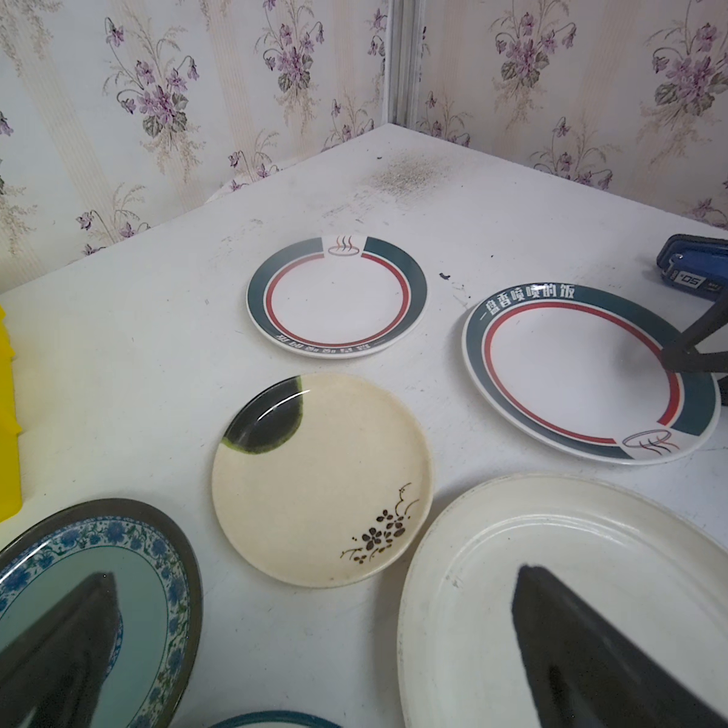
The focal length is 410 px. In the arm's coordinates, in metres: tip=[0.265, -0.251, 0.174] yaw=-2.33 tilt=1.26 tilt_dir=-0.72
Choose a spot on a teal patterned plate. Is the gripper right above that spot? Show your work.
Teal patterned plate: at (148, 567)
Where the gripper would land: (346, 707)
Offset right in the picture: about -0.120 m
Offset up in the picture: about 0.065 m
Picture right, in the arm's axes = (cos(yaw), sin(yaw)) = (cos(-2.33), sin(-2.33)) = (-0.688, -0.725)
Picture up, in the arm's axes = (-sin(yaw), cos(yaw)) = (0.725, -0.688)
Move = offset right * picture right + offset up * picture up = -0.120 * (-0.688, -0.725) + 0.065 * (0.725, -0.688) = (0.130, 0.042) m
New position = tip + move = (0.265, -0.251) + (0.130, 0.042) = (0.395, -0.209) m
Length of the move = sqrt(0.130^2 + 0.042^2) = 0.137 m
Lined up (within 0.02 m)? 0.137 >= 0.02, so no
